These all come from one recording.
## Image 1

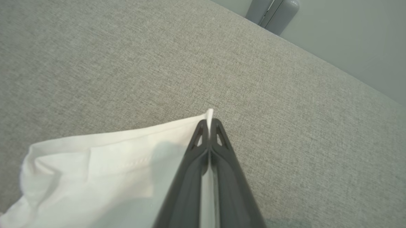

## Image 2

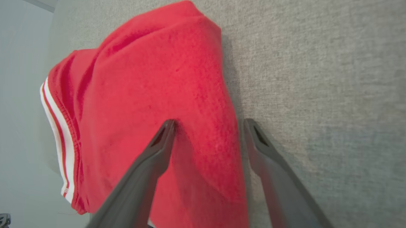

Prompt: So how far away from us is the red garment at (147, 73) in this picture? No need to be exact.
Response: About 106 mm.

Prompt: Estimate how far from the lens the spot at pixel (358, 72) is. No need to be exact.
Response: About 78 mm.

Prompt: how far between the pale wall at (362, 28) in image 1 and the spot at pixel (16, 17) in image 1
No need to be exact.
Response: About 558 mm.

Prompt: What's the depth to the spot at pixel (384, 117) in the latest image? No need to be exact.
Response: About 73 mm.

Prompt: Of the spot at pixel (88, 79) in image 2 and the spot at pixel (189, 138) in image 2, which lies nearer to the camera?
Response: The spot at pixel (189, 138) in image 2.

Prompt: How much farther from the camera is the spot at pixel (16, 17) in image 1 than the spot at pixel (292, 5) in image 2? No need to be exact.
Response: 37 mm.

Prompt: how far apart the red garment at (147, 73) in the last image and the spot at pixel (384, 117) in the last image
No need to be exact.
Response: About 124 mm.

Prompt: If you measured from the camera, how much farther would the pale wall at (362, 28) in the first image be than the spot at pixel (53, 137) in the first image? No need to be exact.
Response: About 238 mm.

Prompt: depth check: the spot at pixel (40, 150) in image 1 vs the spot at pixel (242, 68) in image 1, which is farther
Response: The spot at pixel (242, 68) in image 1.

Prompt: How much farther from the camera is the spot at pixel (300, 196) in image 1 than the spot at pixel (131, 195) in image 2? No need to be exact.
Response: 67 mm.

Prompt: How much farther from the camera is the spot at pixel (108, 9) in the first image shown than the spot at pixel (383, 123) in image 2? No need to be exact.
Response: 77 mm.

